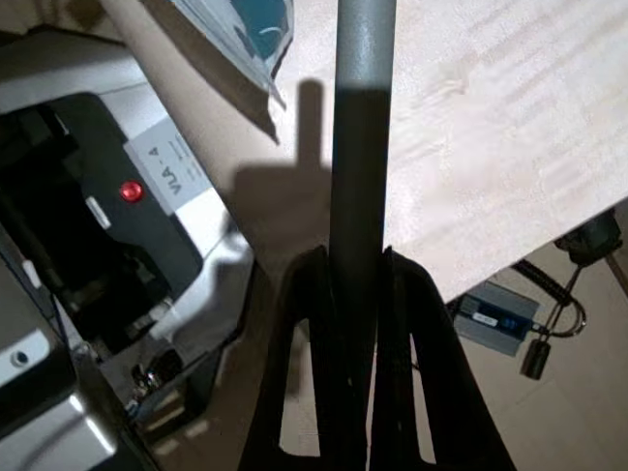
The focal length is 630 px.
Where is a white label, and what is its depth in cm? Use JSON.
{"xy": [159, 151], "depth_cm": 76.1}
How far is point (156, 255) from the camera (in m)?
0.788
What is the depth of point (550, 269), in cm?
105.7
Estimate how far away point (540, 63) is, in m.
0.274
